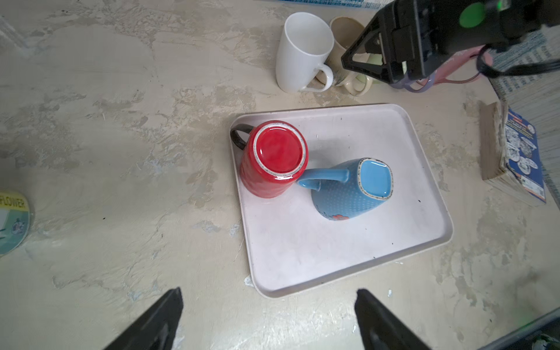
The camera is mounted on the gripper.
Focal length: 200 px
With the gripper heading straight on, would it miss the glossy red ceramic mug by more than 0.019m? no
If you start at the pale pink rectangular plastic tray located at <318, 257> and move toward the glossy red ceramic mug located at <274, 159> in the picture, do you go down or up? up
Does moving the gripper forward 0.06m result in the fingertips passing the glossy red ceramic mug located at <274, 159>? no
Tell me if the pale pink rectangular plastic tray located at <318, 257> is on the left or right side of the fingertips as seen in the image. right
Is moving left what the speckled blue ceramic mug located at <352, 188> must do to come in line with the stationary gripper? yes
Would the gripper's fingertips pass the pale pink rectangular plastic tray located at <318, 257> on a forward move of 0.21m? yes
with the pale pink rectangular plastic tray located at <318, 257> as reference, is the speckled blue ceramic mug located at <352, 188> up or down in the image up
